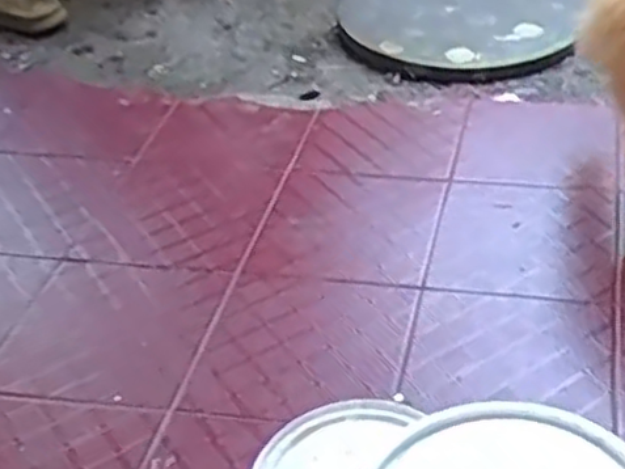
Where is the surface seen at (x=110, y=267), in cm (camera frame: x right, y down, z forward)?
(-21.9, 3.9, 103.2)

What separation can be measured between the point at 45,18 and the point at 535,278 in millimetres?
1025

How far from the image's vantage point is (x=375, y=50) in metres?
1.450

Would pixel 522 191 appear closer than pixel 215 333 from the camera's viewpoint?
No

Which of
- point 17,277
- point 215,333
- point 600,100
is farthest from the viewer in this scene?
point 600,100

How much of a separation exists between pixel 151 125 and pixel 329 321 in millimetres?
474

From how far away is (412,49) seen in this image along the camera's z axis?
4.651ft

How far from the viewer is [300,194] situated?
1.110 meters

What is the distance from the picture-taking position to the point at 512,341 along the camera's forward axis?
0.860m

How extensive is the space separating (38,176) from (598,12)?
70.0cm

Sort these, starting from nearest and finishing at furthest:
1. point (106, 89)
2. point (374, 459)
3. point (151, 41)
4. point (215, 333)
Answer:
point (374, 459), point (215, 333), point (106, 89), point (151, 41)

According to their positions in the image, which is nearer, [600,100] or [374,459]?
[374,459]

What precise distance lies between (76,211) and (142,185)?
0.081m

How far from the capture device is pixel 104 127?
123.9 cm

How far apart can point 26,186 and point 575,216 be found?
2.179 ft

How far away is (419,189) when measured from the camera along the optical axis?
1.086m

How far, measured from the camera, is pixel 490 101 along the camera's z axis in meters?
1.279

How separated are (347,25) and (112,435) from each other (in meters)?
0.873

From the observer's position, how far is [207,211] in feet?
3.570

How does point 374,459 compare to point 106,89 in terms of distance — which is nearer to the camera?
point 374,459

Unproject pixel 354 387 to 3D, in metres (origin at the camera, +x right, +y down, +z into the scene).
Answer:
(0.039, 0.140, 0.821)

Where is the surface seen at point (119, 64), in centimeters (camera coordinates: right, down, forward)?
(-29.5, -26.1, 149.4)

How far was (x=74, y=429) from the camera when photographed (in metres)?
0.832
